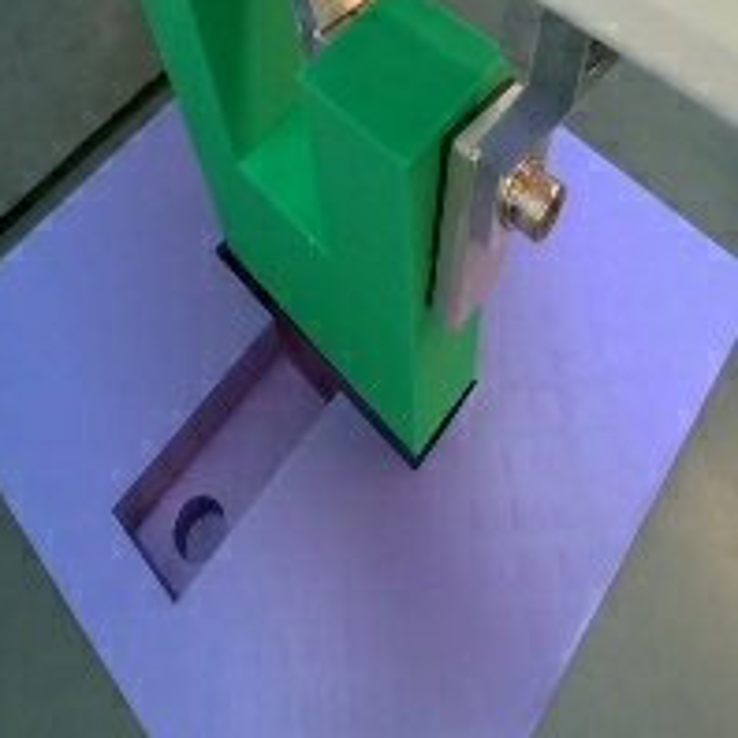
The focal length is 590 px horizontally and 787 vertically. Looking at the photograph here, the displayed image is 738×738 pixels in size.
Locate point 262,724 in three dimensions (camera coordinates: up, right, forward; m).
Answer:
(-0.077, -0.031, 0.169)

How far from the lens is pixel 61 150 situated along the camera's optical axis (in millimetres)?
312

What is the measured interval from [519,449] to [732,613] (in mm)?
109

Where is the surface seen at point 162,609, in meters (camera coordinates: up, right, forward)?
(-0.056, -0.064, 0.182)

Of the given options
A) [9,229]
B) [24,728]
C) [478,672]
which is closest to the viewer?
[478,672]

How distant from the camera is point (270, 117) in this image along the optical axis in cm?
17.3

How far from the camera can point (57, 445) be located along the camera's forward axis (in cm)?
20.2

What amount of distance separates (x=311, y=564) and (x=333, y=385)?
2.32 inches

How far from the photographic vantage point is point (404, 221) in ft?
0.382

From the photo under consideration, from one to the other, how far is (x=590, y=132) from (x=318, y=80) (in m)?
0.247

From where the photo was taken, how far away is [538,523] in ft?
0.617

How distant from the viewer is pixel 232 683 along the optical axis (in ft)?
0.569

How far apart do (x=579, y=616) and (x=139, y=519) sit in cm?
15.1

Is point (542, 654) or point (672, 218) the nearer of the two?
point (542, 654)

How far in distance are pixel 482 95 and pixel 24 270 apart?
19.7 cm

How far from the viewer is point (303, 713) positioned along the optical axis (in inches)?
6.69

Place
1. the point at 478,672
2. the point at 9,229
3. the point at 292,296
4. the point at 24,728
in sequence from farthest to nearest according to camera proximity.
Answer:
the point at 9,229, the point at 24,728, the point at 292,296, the point at 478,672

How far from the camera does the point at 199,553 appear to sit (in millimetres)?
220

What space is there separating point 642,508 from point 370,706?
0.098 metres

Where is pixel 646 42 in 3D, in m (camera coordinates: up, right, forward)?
(0.028, 0.032, 0.066)

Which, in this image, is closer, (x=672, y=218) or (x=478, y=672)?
(x=478, y=672)

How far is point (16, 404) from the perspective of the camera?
20.9 centimetres

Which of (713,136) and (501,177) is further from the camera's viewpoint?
(713,136)
